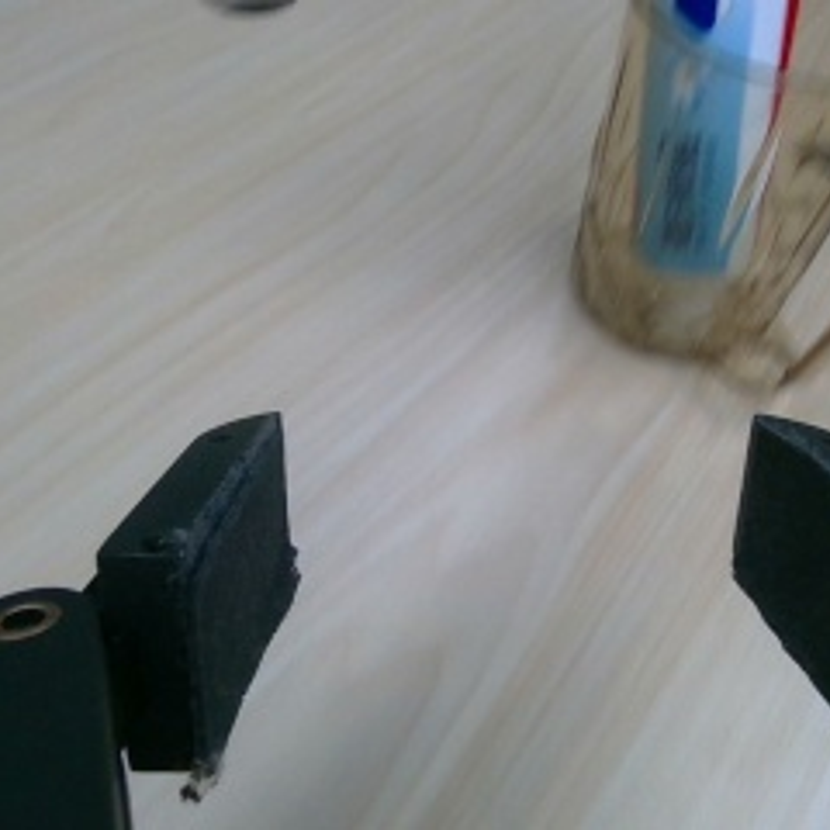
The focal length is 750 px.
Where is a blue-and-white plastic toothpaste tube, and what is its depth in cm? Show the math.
Location: (707, 98)
Endpoints: (641, 131), (761, 141)
Span in the image = √((761 − 641)² + (141 − 131)²) = 120 px
Real span ≈ 3.2 cm
Distance = focal length × real span ÷ span in the image = 750 × 3.2 ÷ 120 = 20.0 cm
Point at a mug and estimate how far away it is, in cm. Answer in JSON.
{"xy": [759, 140], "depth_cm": 19.1}
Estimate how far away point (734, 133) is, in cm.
19.3
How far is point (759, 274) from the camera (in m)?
0.219
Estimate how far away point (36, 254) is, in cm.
25.7
